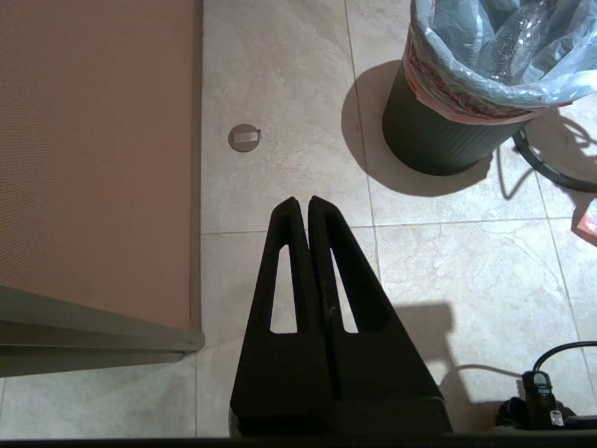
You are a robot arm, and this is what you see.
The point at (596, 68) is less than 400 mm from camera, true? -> No
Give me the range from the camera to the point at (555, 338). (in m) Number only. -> 0.678
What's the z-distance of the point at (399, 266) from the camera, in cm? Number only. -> 70.0
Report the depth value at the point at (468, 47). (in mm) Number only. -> 627
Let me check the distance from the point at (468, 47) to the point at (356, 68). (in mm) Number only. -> 267
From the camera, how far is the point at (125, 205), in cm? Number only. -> 33.6
